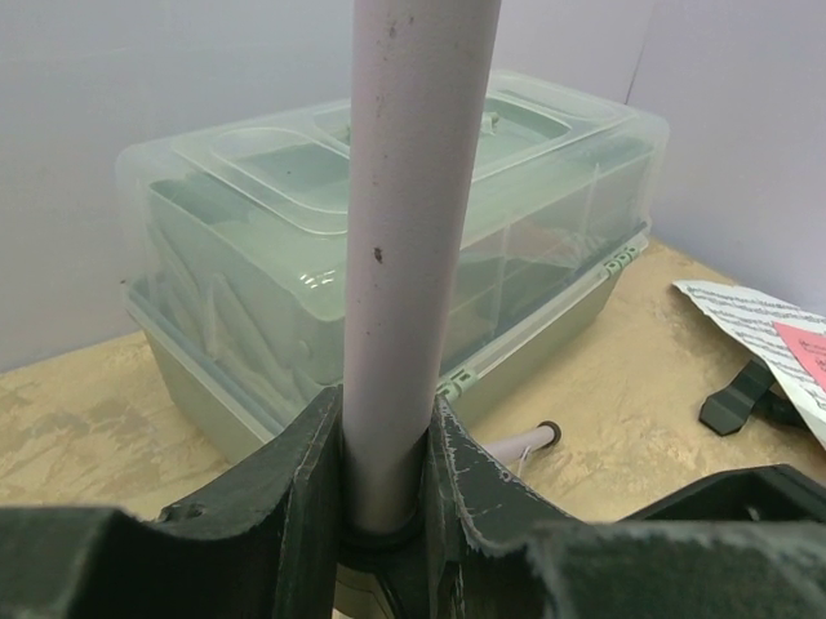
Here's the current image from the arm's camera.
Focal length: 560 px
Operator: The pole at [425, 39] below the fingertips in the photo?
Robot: no
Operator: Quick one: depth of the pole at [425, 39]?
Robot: roughly 7.2cm
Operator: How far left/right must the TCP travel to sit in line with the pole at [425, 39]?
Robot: right 0.9cm
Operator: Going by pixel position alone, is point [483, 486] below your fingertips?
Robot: yes
